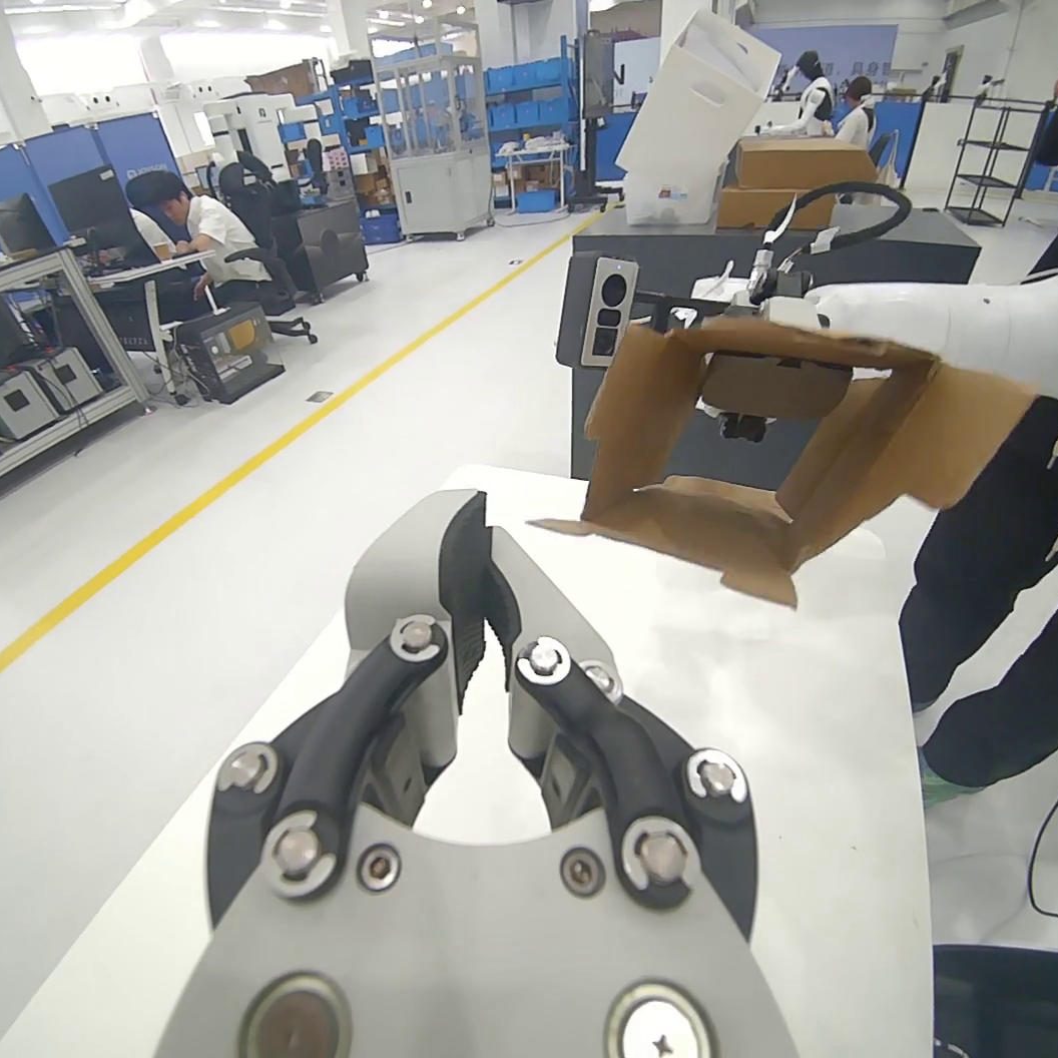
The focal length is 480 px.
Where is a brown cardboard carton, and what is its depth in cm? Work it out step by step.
Location: (769, 163)
Opposite edges: (734, 162), (873, 164)
Span in pixels = √((873 - 734)² + (164 - 162)²) = 139 px
Real span ≈ 23.9 cm
Distance = focal length · real span / span in pixels = 480 · 23.9 / 139 = 82.5 cm
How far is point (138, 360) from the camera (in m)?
2.910
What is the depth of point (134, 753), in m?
1.188
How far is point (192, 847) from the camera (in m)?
0.402
